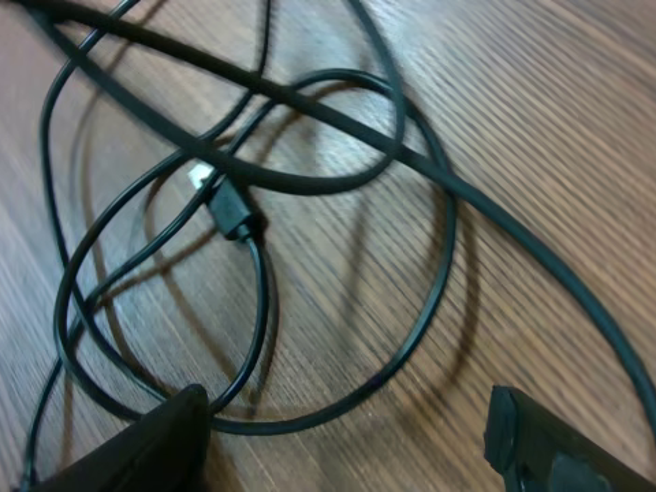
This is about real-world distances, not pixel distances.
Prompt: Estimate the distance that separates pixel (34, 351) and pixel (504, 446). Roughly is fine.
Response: 17 cm

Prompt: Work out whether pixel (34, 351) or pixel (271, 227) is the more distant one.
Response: Pixel (34, 351)

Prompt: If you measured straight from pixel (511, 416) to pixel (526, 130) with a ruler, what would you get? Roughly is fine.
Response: 8 cm

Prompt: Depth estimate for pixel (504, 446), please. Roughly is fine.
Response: 9 cm

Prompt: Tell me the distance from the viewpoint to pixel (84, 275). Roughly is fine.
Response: 17 cm

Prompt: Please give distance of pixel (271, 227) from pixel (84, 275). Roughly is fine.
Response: 8 cm

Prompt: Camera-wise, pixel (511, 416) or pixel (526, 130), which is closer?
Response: Pixel (511, 416)

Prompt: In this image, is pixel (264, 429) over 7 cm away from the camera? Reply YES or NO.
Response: YES

